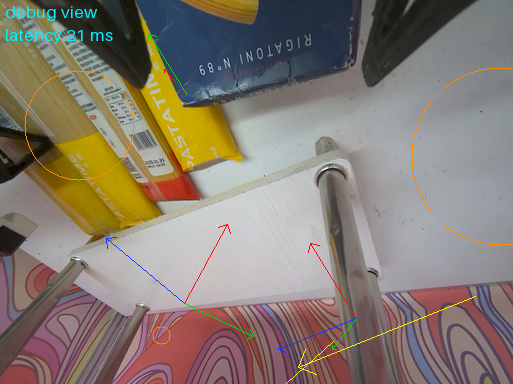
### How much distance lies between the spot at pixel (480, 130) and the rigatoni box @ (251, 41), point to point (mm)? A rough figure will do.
approx. 253 mm

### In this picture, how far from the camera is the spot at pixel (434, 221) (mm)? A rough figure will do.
approx. 303 mm

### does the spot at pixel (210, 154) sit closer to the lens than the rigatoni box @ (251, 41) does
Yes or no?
no

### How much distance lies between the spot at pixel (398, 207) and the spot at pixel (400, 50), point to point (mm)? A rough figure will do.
approx. 278 mm

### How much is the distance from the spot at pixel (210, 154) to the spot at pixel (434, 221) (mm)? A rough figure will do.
approx. 323 mm

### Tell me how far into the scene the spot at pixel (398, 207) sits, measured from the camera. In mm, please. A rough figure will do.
approx. 299 mm

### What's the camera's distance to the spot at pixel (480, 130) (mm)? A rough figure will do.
approx. 226 mm

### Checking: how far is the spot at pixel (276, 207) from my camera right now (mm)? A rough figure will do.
approx. 244 mm

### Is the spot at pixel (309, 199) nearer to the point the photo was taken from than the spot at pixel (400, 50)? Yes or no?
no

